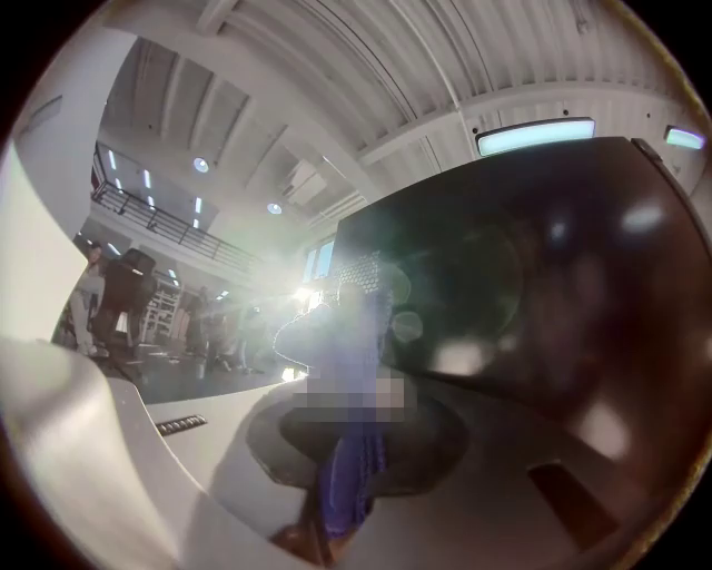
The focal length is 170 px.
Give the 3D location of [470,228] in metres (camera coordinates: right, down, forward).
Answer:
(0.075, -0.041, 0.101)

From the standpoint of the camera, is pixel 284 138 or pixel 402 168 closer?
pixel 402 168

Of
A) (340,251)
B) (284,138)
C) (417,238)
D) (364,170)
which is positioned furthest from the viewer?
(284,138)

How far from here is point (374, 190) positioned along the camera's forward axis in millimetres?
1675

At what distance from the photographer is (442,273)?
10.1 centimetres

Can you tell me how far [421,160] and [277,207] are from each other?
18.171 feet

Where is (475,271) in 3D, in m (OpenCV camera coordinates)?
(0.069, -0.010, 0.091)

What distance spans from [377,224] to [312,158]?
216.08 inches

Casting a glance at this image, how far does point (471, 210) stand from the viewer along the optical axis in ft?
0.339

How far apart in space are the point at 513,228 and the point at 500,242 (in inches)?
0.53

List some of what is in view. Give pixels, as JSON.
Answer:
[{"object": "dark glossy fridge", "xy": [533, 301]}, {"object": "cloth", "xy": [353, 445]}]

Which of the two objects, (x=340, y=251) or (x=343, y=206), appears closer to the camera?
(x=340, y=251)

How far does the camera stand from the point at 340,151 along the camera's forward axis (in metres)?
1.277

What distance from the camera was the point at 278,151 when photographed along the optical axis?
4.064 meters

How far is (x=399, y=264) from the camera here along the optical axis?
125 mm

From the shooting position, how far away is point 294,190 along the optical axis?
15.510ft

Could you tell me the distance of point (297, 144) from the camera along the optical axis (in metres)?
3.634

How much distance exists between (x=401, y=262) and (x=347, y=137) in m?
1.878
